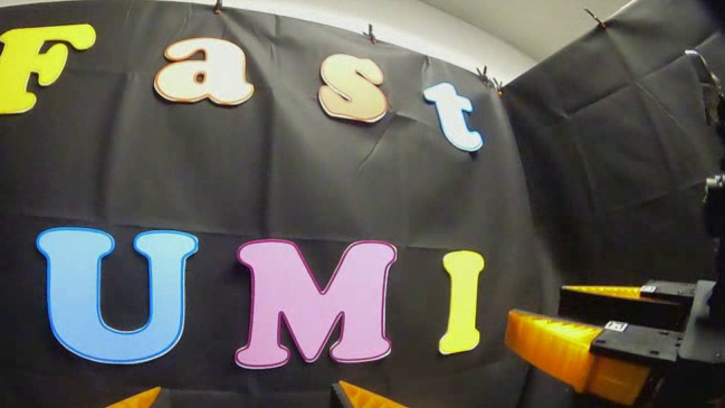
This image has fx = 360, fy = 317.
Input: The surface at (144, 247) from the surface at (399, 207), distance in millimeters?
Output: 549 mm
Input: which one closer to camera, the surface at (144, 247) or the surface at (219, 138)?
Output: The surface at (144, 247)
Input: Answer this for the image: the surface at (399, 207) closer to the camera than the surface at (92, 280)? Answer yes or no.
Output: No
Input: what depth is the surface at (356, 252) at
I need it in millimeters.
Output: 733 mm
